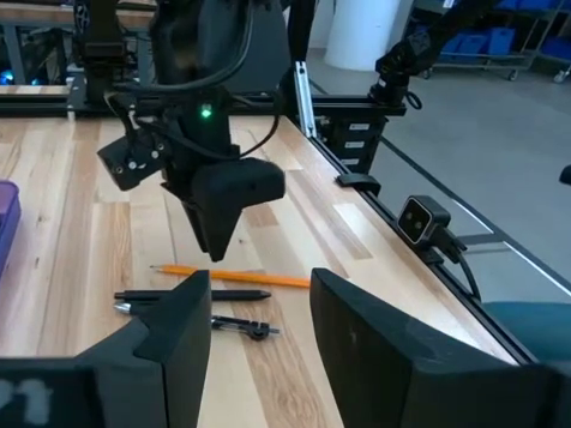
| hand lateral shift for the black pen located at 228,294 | Left 0.5 in |
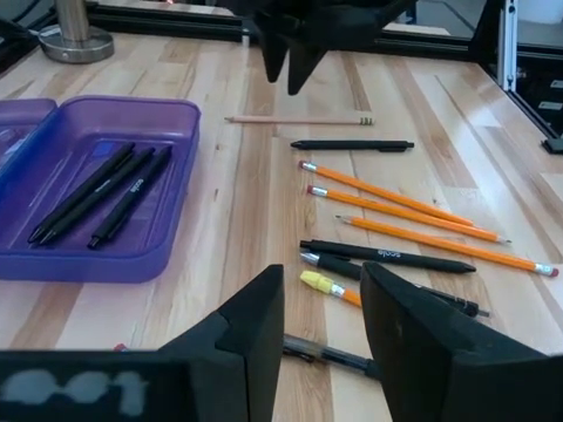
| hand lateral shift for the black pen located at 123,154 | Left 6.9 in |
